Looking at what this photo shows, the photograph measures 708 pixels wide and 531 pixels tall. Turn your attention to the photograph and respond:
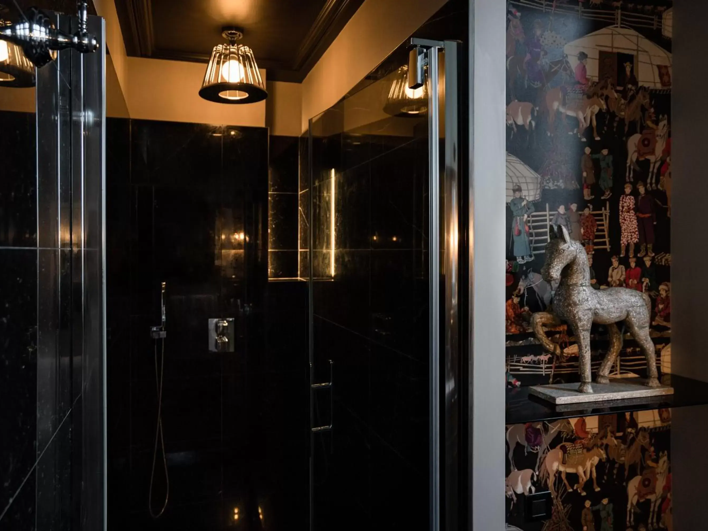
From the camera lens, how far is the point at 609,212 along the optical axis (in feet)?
5.59

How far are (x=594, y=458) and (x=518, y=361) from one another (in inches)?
17.0

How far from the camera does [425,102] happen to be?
1.29 meters

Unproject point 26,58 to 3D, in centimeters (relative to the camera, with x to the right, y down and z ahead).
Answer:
(-48, -30, 82)

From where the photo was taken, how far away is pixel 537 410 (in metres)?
1.41

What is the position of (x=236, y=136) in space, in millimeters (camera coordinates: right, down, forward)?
(-576, -631, 2704)

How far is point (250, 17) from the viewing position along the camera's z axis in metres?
2.18

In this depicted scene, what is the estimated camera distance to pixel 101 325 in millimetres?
1066

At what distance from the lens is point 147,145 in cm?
257

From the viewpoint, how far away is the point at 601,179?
1694 mm

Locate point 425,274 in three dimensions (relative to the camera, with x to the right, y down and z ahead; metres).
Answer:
(0.17, 0.02, 1.31)

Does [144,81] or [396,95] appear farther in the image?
[144,81]

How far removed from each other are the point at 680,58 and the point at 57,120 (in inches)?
69.3

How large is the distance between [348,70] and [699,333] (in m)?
1.57

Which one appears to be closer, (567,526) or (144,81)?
(567,526)

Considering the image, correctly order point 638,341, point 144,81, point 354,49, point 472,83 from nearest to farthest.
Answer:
point 472,83 < point 638,341 < point 354,49 < point 144,81

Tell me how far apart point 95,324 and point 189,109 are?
72.9 inches

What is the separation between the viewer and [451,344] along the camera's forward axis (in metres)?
1.30

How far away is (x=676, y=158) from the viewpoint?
1719 millimetres

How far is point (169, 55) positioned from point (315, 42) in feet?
2.30

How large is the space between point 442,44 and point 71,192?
0.86 meters

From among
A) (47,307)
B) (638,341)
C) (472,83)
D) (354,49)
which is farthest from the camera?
(354,49)

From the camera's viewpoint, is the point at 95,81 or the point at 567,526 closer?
the point at 95,81
